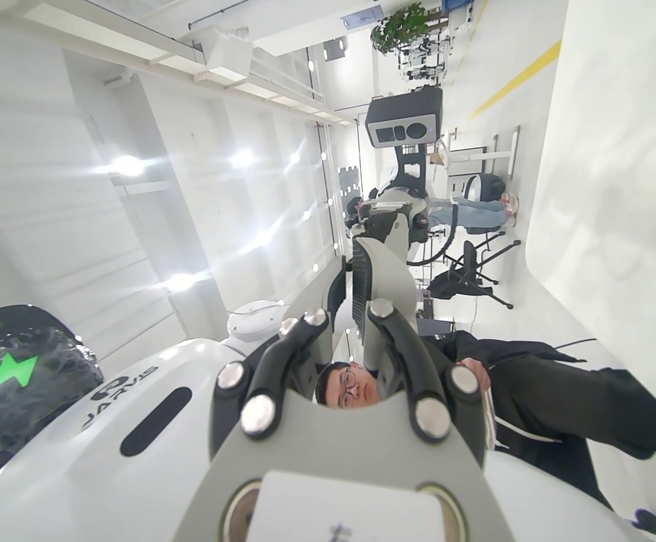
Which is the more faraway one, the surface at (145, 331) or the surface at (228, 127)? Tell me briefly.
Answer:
Farther: the surface at (228, 127)
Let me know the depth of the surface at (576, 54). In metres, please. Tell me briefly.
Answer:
0.32 m or so.
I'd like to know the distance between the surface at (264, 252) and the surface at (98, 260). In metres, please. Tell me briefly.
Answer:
Best guess: 2.44 m.
